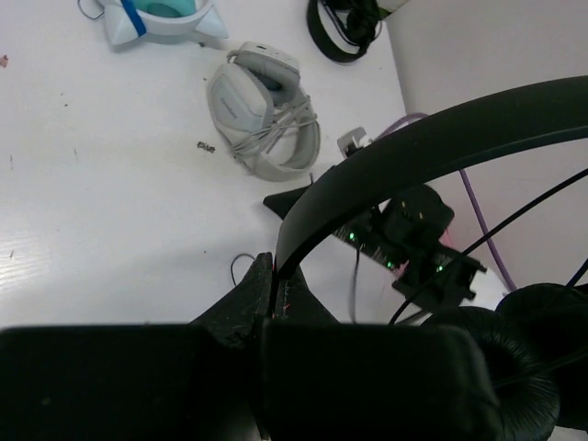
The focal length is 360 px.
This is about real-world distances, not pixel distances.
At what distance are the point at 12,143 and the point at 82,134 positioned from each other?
72 millimetres

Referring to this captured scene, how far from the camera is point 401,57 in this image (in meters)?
0.90

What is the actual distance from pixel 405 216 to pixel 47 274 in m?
0.40

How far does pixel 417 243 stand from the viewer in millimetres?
414

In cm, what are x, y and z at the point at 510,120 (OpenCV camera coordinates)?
(5.2, -2.5, 8.7)

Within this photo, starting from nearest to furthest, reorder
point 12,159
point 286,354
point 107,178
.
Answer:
point 286,354
point 12,159
point 107,178

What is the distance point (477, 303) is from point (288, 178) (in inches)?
13.47

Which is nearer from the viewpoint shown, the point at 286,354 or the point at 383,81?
the point at 286,354

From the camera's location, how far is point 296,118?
64.7 centimetres

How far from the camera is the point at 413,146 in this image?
0.312 ft

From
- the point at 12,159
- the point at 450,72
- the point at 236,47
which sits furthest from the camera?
the point at 450,72

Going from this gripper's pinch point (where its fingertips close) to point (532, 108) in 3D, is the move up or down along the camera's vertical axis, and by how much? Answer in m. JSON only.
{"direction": "up", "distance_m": 0.045}

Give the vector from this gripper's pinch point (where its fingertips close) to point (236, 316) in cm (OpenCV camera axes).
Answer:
(-0.8, 0.5, -6.4)

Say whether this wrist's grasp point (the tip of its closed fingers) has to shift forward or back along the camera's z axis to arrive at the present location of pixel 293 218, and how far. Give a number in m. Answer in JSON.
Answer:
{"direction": "back", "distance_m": 0.030}

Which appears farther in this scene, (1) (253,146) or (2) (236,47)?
(2) (236,47)

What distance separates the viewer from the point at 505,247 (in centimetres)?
76.0

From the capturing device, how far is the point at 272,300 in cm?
10.0

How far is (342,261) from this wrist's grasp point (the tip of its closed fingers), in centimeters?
54.8

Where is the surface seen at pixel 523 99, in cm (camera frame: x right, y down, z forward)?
(5.8, -3.1, 9.0)

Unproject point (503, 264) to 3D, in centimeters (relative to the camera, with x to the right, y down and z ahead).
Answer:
(44.8, 8.7, 76.8)

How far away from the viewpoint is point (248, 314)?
0.286ft

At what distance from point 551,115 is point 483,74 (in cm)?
80.4

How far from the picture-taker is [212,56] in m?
0.57

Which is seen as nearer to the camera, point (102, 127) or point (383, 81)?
point (102, 127)

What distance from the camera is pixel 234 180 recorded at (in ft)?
1.86

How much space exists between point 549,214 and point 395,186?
0.76m
